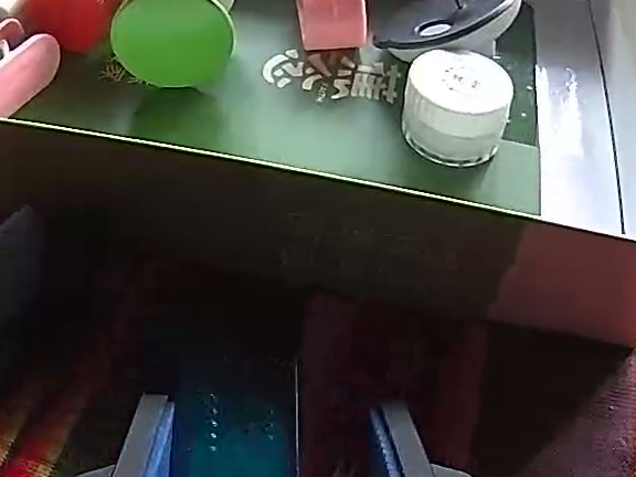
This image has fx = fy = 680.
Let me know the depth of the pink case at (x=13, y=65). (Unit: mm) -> Approximately 178 millimeters
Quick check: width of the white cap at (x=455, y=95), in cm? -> Approximately 2.6 centimeters
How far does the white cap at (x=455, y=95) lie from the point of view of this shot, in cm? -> Approximately 15.9 centimeters
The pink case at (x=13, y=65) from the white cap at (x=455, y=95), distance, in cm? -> Approximately 12.0 centimeters
